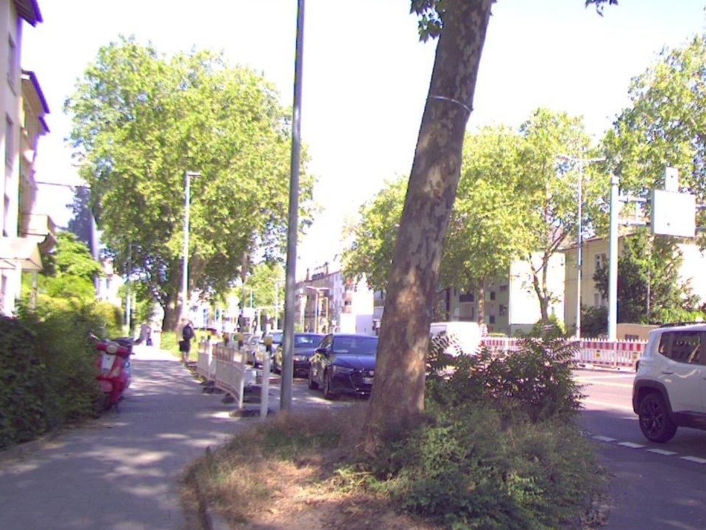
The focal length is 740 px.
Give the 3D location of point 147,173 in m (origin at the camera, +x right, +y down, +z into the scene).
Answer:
(-13.74, -5.88, 54.47)

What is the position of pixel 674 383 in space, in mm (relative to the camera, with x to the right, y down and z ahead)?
(4509, 1591, 9739)

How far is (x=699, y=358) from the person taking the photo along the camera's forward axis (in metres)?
9.34

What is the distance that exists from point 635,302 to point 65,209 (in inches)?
1763

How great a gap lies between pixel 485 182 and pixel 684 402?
143 ft

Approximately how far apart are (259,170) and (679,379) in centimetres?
4121

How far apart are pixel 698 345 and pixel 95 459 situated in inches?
296

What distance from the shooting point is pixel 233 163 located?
47.7 metres

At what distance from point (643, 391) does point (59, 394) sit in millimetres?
8254

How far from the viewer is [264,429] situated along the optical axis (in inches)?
348

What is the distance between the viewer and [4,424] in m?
8.22

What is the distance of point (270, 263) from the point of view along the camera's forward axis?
188ft

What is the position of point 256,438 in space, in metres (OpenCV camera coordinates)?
(-0.97, 1.72, 7.74)

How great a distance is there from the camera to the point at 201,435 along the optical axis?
10279mm

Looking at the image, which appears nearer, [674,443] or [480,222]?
[674,443]

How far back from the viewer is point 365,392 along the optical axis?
637 inches

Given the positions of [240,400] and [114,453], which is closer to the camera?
[114,453]

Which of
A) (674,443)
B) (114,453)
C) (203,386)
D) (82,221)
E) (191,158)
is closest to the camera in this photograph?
(114,453)

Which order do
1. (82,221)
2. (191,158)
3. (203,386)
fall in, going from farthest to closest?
(82,221), (191,158), (203,386)

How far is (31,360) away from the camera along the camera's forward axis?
28.9 feet

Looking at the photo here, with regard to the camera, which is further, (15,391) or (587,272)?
(587,272)

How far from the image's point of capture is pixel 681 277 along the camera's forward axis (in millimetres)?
58647

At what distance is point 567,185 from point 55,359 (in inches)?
1914
